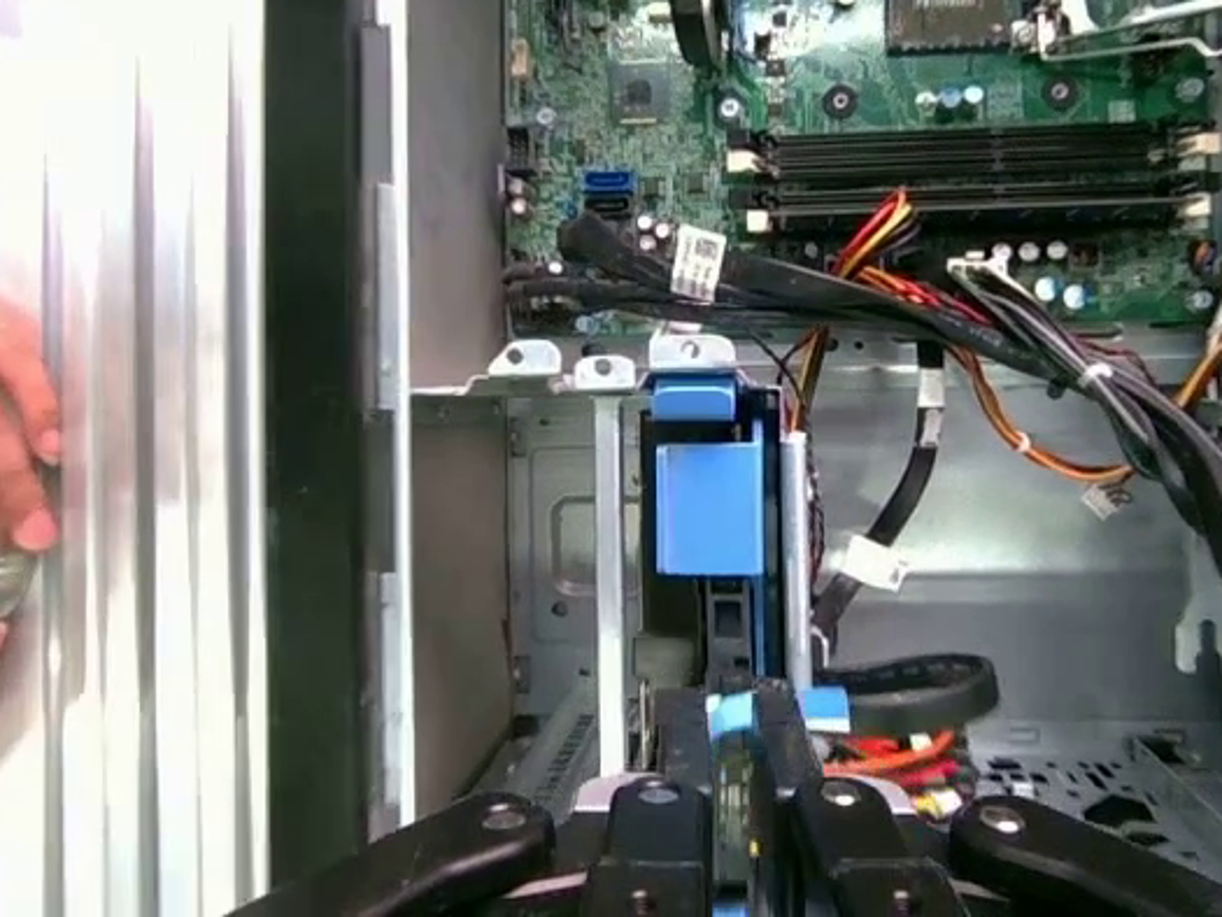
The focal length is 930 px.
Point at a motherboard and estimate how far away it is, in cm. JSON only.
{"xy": [792, 10], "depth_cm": 32.5}
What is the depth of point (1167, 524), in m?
0.325
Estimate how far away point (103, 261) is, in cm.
36.6
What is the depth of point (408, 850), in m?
0.097
